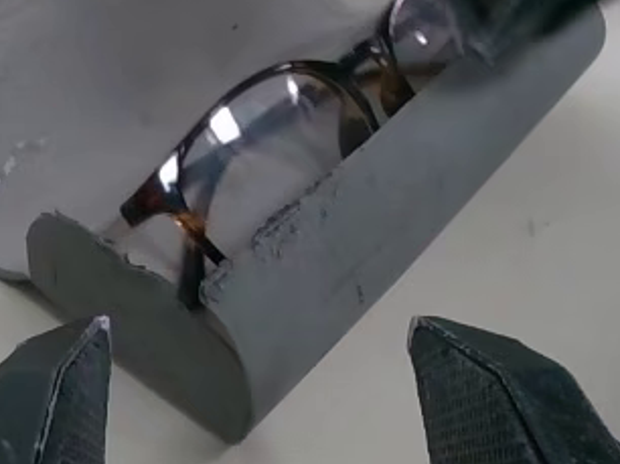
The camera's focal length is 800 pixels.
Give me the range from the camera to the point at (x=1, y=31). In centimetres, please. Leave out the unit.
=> 18
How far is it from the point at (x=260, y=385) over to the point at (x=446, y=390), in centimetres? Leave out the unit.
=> 4
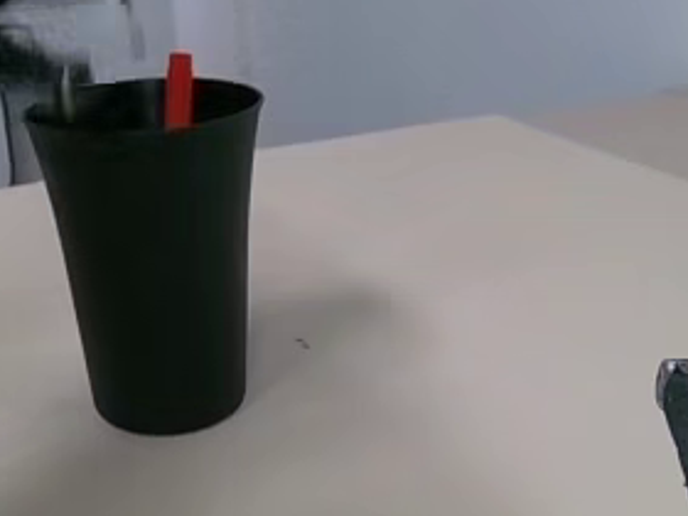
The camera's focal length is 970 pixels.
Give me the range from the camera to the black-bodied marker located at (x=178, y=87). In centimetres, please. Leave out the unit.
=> 35
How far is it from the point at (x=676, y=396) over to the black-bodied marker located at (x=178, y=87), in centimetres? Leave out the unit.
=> 27
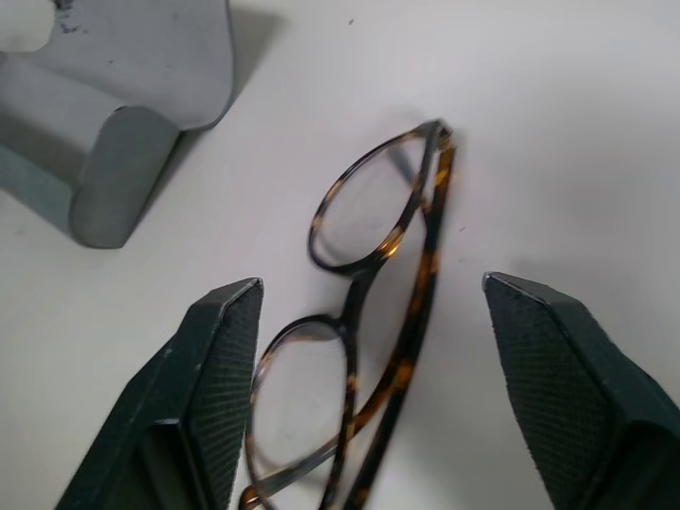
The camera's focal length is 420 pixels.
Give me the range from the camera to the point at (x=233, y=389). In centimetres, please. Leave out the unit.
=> 8
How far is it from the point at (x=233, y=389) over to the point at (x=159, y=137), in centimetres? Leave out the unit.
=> 14
